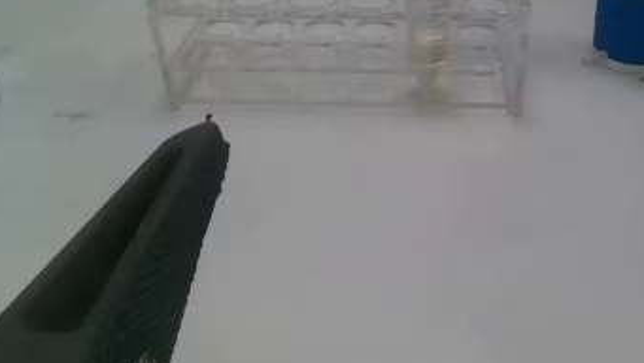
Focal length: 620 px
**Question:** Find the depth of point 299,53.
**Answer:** approx. 42.3 cm

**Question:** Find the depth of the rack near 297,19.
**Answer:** approx. 40.0 cm

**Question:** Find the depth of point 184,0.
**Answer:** approx. 41.2 cm

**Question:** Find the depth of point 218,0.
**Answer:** approx. 41.5 cm

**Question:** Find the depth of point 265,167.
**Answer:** approx. 37.7 cm

